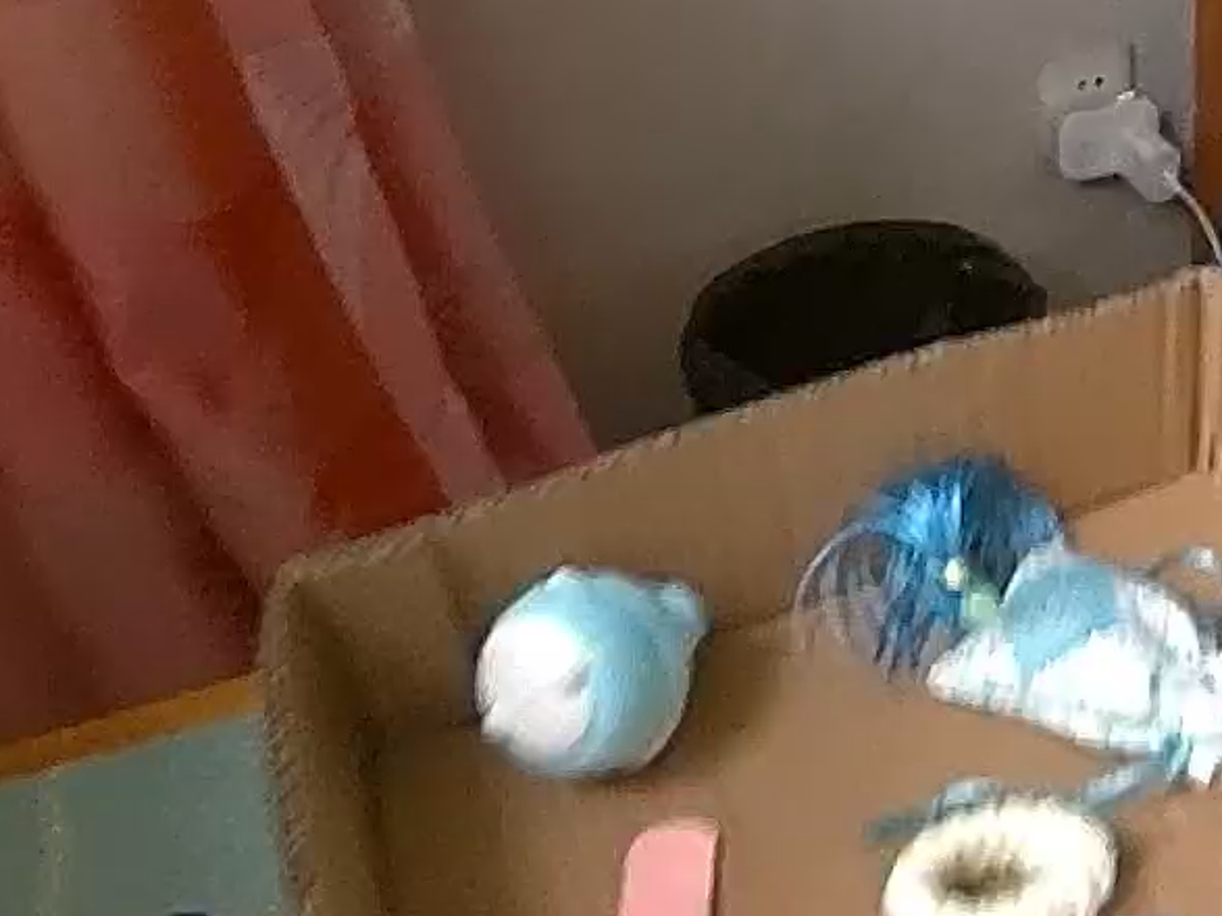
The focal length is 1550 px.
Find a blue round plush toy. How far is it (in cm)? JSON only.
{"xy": [588, 669], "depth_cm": 33.7}
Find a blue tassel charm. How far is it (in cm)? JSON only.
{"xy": [960, 525], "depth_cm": 37.6}
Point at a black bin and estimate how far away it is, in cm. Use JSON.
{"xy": [854, 304], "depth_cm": 116.6}
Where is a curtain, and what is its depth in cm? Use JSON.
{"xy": [21, 3], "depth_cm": 52.5}
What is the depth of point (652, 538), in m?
0.375
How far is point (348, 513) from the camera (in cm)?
71.2
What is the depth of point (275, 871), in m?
0.371
